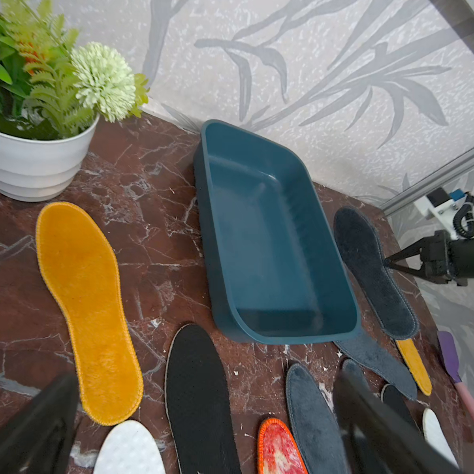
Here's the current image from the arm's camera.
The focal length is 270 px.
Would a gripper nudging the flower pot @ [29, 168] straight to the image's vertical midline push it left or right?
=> right
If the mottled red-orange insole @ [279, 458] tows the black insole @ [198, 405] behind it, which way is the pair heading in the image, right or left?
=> right
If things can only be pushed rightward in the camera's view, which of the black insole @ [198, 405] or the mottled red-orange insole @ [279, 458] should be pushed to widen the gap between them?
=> the mottled red-orange insole
